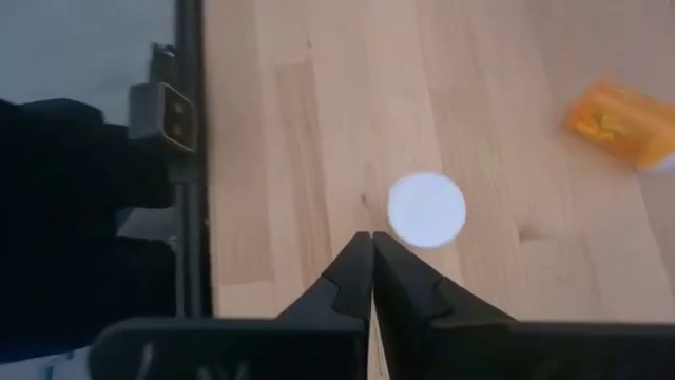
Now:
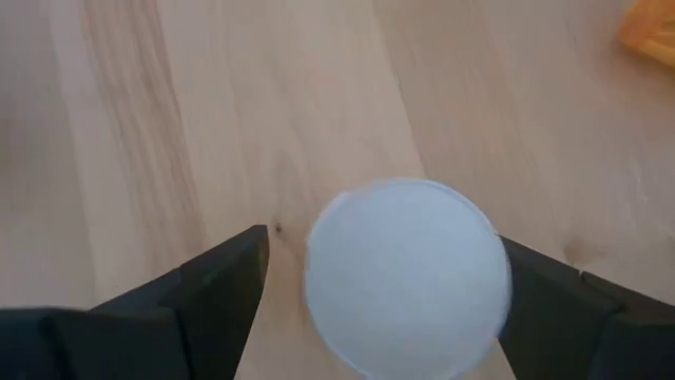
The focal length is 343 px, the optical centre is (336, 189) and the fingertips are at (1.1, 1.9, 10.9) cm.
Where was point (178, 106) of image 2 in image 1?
[319, 129]
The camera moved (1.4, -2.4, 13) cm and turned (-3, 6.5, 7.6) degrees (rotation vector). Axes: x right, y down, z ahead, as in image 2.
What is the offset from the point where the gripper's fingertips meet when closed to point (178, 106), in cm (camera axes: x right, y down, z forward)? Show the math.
In image 1: (319, 129)
Lens distortion: small
With the camera's turn undone = (319, 129) rotated by (3, -6.5, -7.6) degrees = (270, 115)
Parallax in x = 270 - 178 = 92 px
Pixels from centre = 270 - 336 = -66 px
Depth = (focal length * move right - pixels from centre * move ahead) / parallax = (343 * 1.4 - (-66) * 13) / 92 = (480.2 - (-858)) / 92 = 1338.2 / 92 = 14.5 cm
Right of the camera = (x - centre x) * depth / focal length = (178 - 336) * 14.5 / 343 = -6.7 cm
Down from the camera = (y - centre y) * depth / focal length = (106 - 189) * 14.5 / 343 = -3.5 cm
Offset = (right, down, depth) - fingertips = (-6.7, -3.5, 14.5) - (1.1, 1.9, 10.9) = (-7.8, -5.4, 3.6) cm
Between the fingers? no
